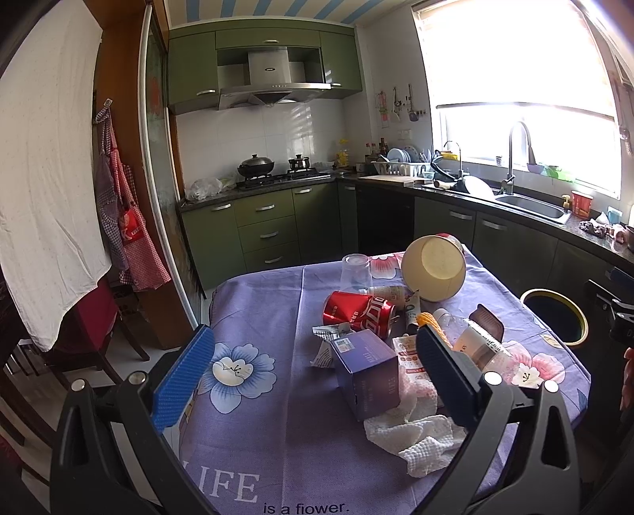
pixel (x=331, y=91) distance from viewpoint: 1.89 m
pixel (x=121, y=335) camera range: 1.42 m
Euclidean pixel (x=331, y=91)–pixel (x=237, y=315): 2.23 m
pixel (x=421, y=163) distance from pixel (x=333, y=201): 0.81 m
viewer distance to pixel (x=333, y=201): 2.00 m
